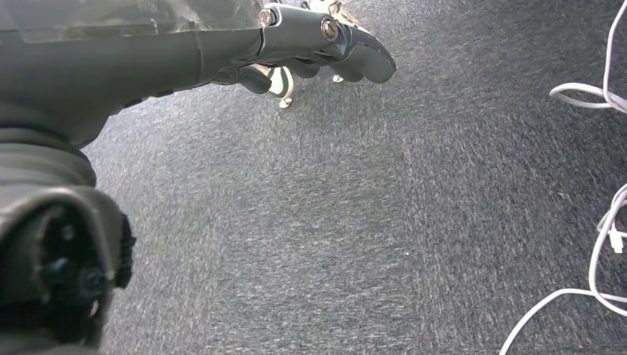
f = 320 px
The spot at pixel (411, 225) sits 65 cm from the camera.
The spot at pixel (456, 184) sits 66 cm from the camera.
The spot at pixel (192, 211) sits 95 cm from the camera.
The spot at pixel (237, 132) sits 108 cm from the camera.
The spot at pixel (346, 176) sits 78 cm from the camera.
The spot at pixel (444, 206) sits 64 cm from the camera.
